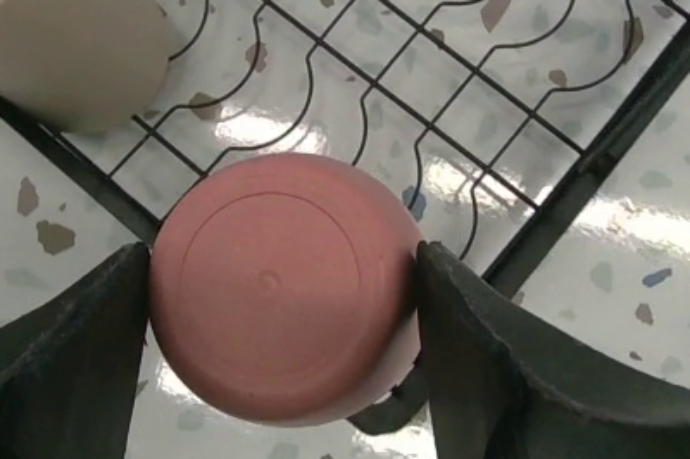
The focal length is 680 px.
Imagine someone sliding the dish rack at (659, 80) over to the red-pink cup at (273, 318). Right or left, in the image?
left
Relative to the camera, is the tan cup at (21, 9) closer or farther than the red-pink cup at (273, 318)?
farther
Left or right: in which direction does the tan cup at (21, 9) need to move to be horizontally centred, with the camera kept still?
right
